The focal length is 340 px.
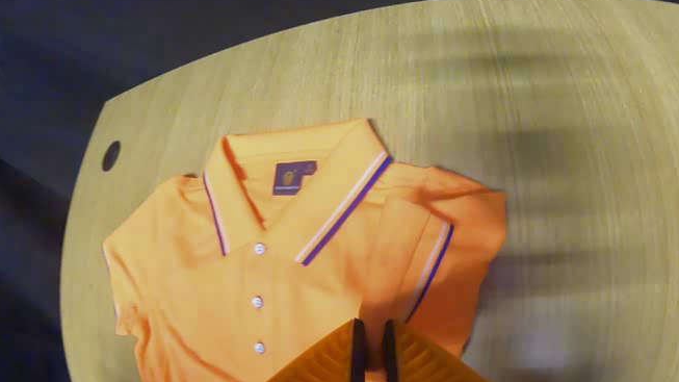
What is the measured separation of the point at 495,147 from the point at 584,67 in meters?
0.112

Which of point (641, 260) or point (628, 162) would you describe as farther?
point (628, 162)

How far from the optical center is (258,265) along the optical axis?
0.788 ft

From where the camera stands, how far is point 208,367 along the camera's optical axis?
0.780 ft

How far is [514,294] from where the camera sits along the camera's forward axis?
0.555ft

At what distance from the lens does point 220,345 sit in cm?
23.8

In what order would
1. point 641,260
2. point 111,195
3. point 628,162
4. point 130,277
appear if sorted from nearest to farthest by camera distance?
point 641,260 < point 628,162 < point 130,277 < point 111,195

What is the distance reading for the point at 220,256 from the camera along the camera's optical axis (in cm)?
26.0

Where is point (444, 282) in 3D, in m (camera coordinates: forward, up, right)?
(0.179, -0.060, 0.060)

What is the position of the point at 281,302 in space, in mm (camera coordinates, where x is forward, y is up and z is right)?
(227, -91, -43)

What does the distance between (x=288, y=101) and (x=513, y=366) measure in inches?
11.54

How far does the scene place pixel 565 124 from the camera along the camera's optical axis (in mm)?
185

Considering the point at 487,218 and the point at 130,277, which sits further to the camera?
the point at 130,277

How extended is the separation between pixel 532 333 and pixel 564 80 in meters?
0.199

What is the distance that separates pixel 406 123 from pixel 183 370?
31.4 centimetres

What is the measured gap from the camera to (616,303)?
137 mm

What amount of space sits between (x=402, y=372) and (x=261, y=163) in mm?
226

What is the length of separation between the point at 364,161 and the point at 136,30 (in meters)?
0.336

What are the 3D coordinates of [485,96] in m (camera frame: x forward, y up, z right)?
(0.216, 0.078, 0.104)

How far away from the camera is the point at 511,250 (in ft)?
0.586

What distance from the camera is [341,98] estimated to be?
269mm

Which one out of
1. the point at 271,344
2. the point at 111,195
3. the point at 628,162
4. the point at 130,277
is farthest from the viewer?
the point at 111,195

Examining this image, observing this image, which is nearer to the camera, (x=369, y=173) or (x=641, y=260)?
(x=641, y=260)
